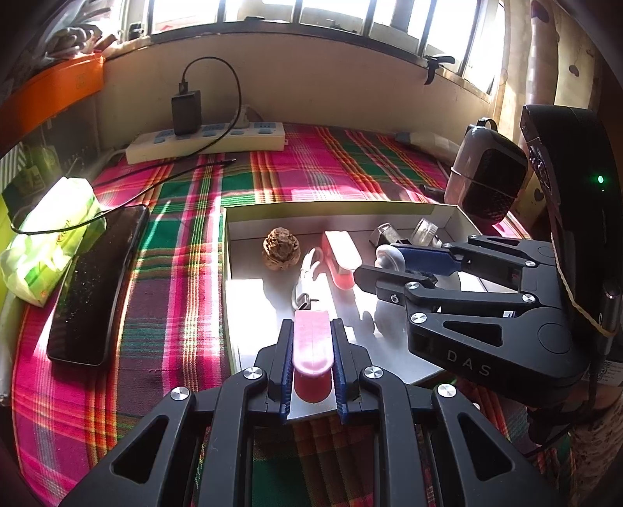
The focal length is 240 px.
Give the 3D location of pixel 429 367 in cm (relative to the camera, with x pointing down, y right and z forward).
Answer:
(7.2, 8.2, 14.2)

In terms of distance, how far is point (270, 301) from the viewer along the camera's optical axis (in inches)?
6.36

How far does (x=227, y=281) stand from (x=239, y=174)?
17.5 cm

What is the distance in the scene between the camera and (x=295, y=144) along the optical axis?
0.352 metres

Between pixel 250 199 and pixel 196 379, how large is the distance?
17.6 cm

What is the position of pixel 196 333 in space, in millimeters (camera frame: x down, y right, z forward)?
(44, -75, 139)

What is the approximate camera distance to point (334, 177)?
28.5 centimetres

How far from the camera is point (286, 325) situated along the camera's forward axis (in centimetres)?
11.3

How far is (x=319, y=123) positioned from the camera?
0.437 m

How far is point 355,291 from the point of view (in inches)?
6.97

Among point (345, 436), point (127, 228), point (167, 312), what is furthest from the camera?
point (127, 228)

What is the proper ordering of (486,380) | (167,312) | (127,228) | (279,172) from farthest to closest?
(279,172)
(127,228)
(167,312)
(486,380)

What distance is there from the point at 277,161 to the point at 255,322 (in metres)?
0.234

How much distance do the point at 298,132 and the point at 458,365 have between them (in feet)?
1.432

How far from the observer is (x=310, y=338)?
104 millimetres

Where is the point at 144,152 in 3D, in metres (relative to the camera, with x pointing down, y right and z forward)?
(-0.170, -0.253, 0.269)

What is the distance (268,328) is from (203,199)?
0.527 ft

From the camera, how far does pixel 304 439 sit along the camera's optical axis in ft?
0.354

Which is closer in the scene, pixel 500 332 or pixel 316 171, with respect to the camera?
pixel 500 332

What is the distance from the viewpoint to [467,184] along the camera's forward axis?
0.242m

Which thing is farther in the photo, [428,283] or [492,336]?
[428,283]

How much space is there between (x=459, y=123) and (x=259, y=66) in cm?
50.8
